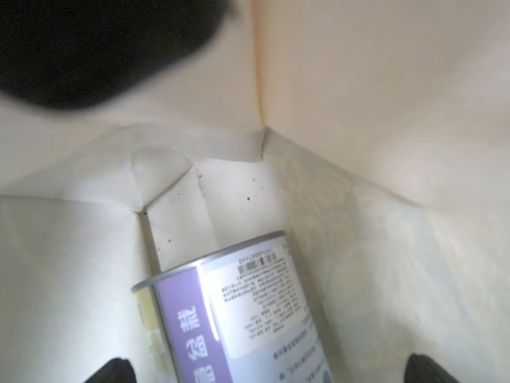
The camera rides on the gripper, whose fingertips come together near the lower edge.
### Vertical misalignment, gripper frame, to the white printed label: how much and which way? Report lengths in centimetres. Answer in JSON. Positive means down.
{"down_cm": -1.3}

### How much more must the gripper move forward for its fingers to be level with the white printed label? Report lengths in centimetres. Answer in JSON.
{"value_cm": 1.4}

